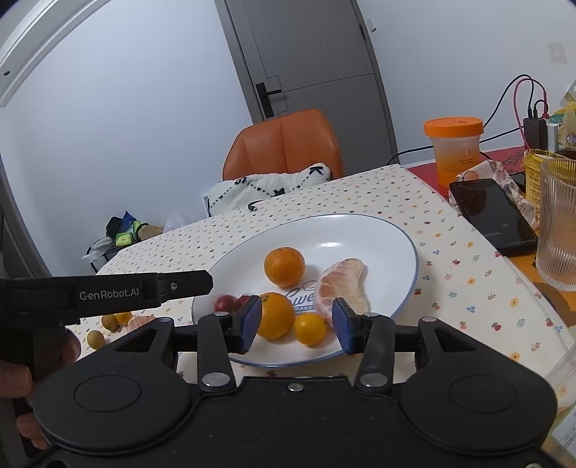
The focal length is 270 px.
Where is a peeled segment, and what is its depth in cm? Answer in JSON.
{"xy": [341, 280], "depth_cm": 23.1}
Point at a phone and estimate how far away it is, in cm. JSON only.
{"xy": [482, 202], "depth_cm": 27.9}
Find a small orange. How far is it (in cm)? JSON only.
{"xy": [284, 265], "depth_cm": 25.5}
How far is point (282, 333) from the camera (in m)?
0.20
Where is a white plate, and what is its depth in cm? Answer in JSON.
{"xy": [327, 239], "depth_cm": 30.6}
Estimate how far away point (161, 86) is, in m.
1.44
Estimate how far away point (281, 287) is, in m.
0.28
